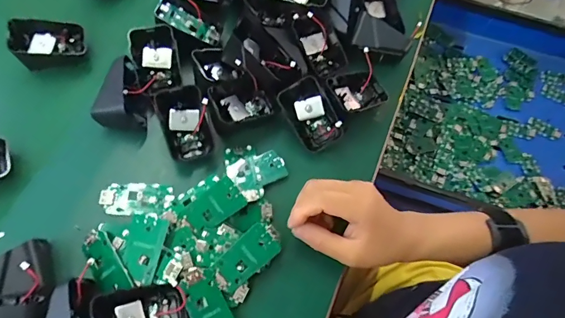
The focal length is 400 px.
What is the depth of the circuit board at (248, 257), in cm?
34.3
